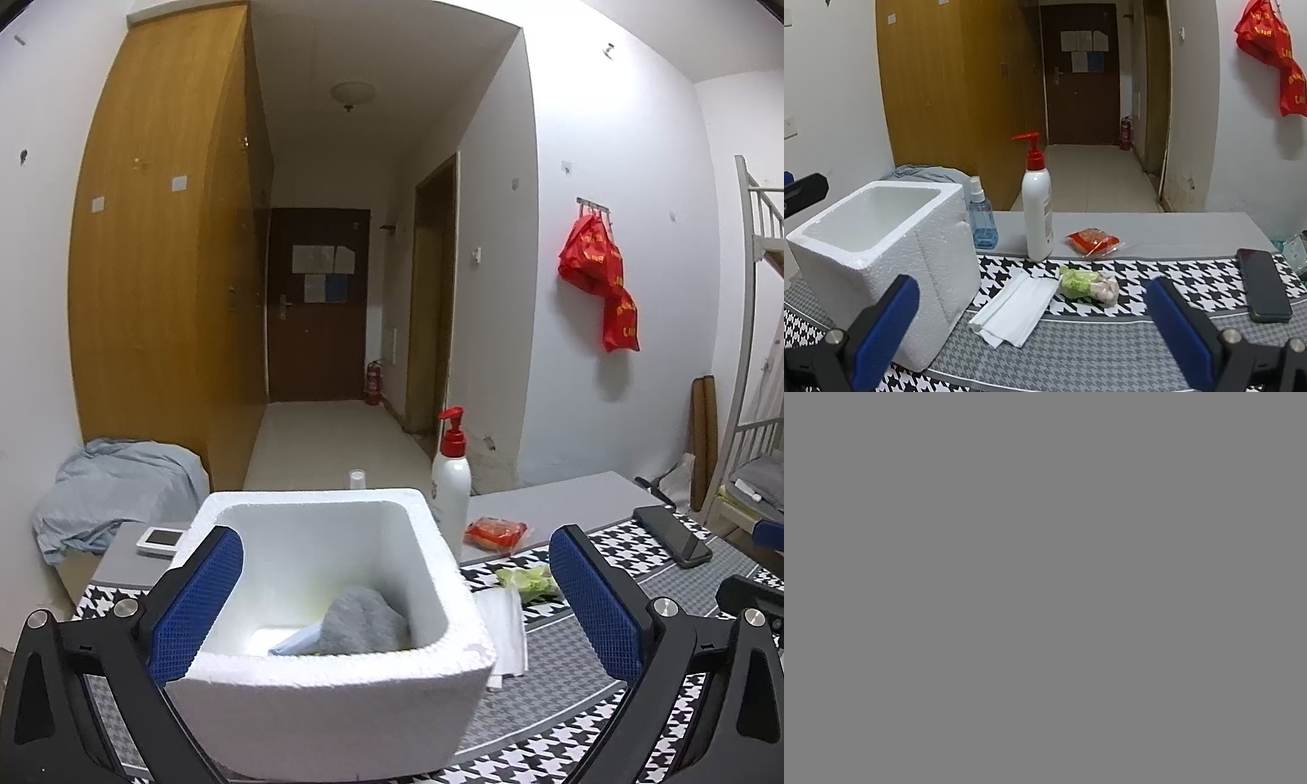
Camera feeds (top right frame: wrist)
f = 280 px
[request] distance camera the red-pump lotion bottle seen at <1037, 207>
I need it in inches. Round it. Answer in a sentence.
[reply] Relative to the camera, the red-pump lotion bottle seen at <1037, 207> sits at a depth of 16 in.
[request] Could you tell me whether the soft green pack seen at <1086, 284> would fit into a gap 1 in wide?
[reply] no
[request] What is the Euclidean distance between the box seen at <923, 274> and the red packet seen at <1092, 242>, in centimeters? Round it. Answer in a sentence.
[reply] The distance separating the box seen at <923, 274> and the red packet seen at <1092, 242> is roughly 28 cm.
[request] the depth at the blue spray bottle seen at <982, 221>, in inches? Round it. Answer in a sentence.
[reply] Along the camera's viewing axis, the blue spray bottle seen at <982, 221> is 18 in out.
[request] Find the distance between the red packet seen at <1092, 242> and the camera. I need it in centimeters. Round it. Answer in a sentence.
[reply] Along the camera's viewing axis, the red packet seen at <1092, 242> is 44 cm out.
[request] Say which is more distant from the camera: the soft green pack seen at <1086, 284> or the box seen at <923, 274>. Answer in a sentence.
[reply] Looking at the soft green pack seen at <1086, 284> and the box seen at <923, 274>, the one further back is the soft green pack.
